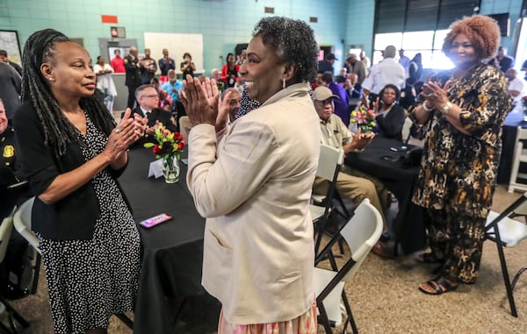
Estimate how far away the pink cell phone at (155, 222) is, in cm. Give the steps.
Edge pixels: (140, 226), (170, 215)
True span across the view ≈ 14.4 cm
Span in pixels = sqrt((170 - 140)^2 + (226 - 215)^2) = 32 px
Focal length ≈ 350 px
Depth = focal length * true span / span in pixels = 350 * 14.4 / 32 = 157.5 cm
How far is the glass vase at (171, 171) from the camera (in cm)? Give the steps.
Edge pixels: (170, 155), (173, 183)
True span across the view ≈ 16.9 cm
Span in pixels = sqrt((173 - 170)^2 + (183 - 155)^2) = 28 px
Depth = focal length * true span / span in pixels = 350 * 16.9 / 28 = 211.2 cm
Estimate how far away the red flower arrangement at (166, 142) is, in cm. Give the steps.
Edge pixels: (153, 133), (181, 150)
True span across the view ≈ 19.5 cm
Span in pixels = sqrt((181 - 153)^2 + (150 - 133)^2) = 33 px
Depth = focal length * true span / span in pixels = 350 * 19.5 / 33 = 206.8 cm
